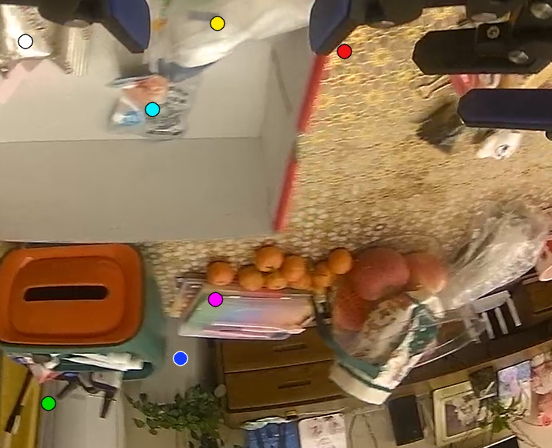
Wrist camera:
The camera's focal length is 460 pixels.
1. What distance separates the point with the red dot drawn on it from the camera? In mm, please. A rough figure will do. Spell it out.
three hundred fifty-three millimetres
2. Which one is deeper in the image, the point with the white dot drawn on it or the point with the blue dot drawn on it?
the point with the blue dot drawn on it
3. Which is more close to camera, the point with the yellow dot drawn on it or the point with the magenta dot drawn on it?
the point with the yellow dot drawn on it
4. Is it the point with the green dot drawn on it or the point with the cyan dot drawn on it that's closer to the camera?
the point with the cyan dot drawn on it
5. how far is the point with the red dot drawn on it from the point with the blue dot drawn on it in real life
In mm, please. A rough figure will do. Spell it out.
one thousand five hundred forty-three millimetres
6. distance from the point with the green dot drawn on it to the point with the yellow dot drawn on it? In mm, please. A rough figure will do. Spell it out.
one thousand five hundred sixty-two millimetres
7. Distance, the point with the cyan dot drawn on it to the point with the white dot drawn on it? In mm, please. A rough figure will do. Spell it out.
one hundred eighteen millimetres
